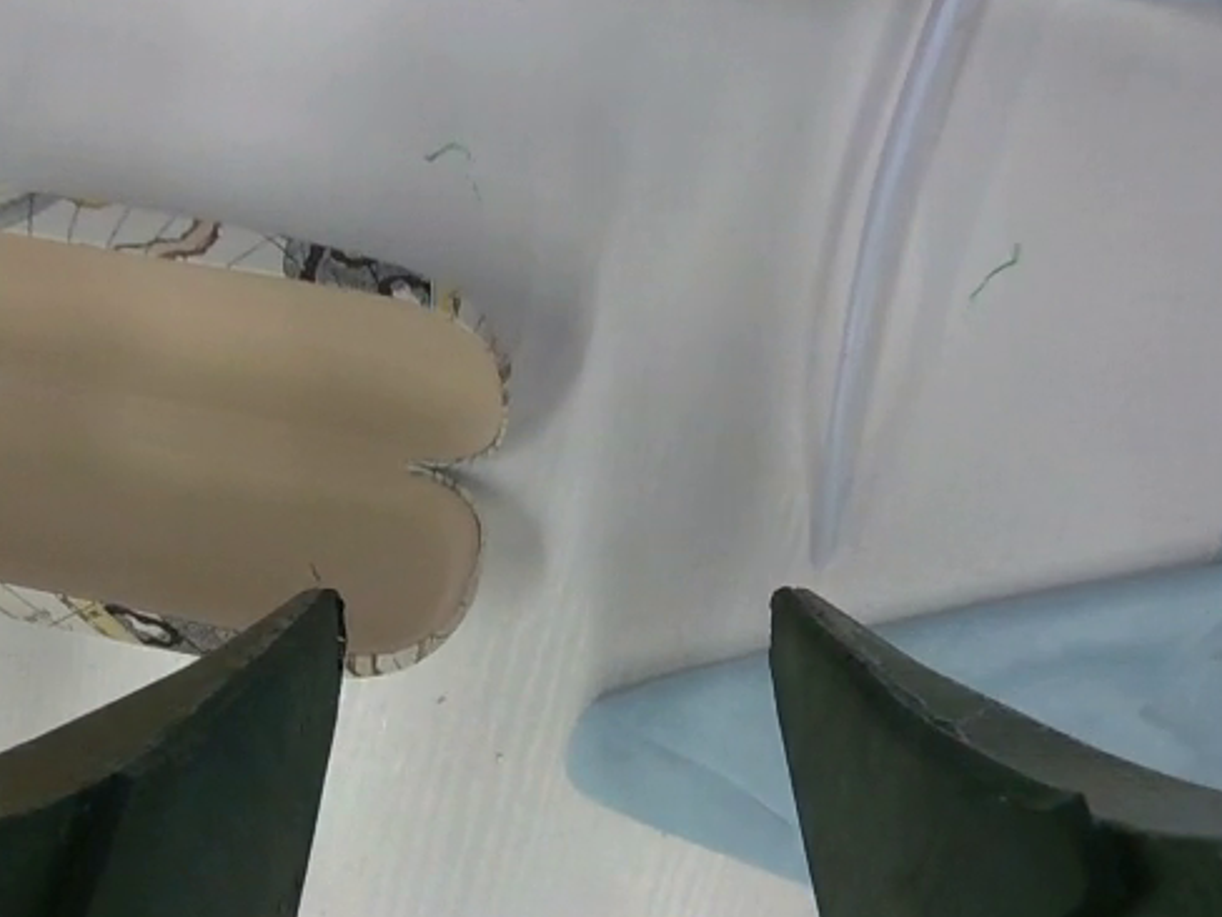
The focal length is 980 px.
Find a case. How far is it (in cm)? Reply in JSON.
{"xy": [199, 419], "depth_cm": 24.9}
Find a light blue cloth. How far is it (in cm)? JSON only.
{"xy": [1160, 667], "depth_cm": 23.5}
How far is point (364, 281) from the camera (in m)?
0.191
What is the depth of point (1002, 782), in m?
0.077
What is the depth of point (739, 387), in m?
0.238
